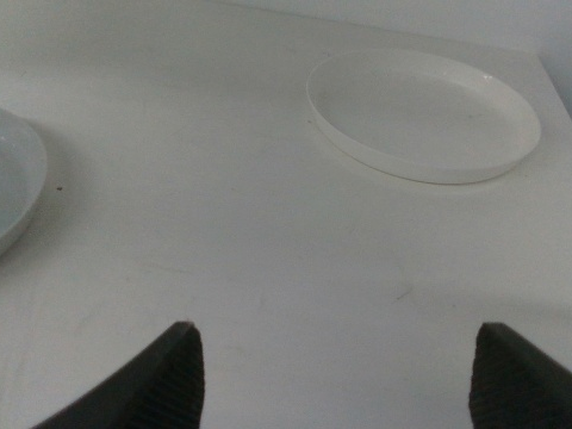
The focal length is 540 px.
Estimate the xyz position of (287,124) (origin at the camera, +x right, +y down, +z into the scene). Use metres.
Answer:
(0.001, -0.069, 0.412)

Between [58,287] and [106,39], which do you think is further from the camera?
[106,39]

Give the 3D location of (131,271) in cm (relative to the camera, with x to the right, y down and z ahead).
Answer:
(-8.0, 2.9, 28.2)

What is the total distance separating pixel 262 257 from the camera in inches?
11.73

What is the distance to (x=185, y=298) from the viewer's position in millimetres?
271

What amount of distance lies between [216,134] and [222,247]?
120 mm

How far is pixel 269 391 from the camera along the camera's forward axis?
234mm

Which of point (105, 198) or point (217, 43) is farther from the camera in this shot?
point (217, 43)

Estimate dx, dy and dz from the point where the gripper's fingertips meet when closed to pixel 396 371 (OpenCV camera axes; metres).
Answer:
(0.039, 0.040, 0.129)

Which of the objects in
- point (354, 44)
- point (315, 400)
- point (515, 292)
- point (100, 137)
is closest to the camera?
point (315, 400)

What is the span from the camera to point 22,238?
0.294 meters

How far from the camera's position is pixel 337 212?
0.335m

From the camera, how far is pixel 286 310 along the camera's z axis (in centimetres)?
27.0

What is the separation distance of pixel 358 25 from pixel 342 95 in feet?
0.579

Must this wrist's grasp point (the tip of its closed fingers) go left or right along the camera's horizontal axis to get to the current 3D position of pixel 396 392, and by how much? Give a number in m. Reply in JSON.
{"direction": "right", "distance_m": 0.037}

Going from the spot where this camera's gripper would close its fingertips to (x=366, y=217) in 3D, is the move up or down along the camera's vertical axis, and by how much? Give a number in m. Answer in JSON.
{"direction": "up", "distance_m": 0.031}

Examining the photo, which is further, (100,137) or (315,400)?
(100,137)

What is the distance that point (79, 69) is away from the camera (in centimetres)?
44.7

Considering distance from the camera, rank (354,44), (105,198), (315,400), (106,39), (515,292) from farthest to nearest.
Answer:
(354,44) → (106,39) → (105,198) → (515,292) → (315,400)

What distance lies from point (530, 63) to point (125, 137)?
42.1cm

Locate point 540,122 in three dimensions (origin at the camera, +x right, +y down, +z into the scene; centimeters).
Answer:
(21.7, -7.9, 45.5)

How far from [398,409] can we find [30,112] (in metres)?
0.322

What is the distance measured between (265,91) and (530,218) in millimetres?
231

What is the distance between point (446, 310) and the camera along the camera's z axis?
0.279 meters

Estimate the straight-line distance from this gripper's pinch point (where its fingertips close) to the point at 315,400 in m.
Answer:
0.123

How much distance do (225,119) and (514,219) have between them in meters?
0.217

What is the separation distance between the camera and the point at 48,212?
0.312 meters
